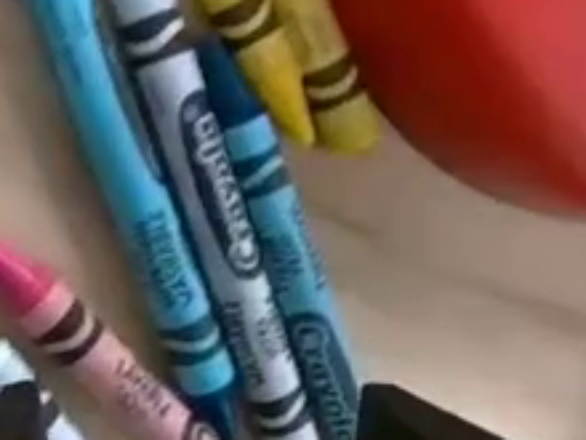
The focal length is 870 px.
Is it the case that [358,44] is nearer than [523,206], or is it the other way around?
[358,44]

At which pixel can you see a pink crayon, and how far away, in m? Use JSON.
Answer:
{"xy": [158, 420], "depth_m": 0.128}

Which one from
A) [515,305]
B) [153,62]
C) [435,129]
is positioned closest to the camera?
[153,62]

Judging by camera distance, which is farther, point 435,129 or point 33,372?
point 435,129

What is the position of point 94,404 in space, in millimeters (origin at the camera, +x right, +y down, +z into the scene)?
(-30, 28, 128)

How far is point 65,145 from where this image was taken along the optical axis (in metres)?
0.12

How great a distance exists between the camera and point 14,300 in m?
0.12

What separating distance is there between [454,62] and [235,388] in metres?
0.06

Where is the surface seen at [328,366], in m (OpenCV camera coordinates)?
(0.005, 0.023, 0.138)

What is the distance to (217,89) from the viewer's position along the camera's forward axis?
129 mm

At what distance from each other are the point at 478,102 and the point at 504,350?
5.2cm

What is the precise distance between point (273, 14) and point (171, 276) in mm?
42

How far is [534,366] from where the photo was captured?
0.17 meters

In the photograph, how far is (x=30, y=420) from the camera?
0.288 feet

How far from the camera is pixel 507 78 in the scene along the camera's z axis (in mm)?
133

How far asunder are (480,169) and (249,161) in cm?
4.2

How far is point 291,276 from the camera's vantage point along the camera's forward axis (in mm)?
134

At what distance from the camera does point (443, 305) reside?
0.520ft
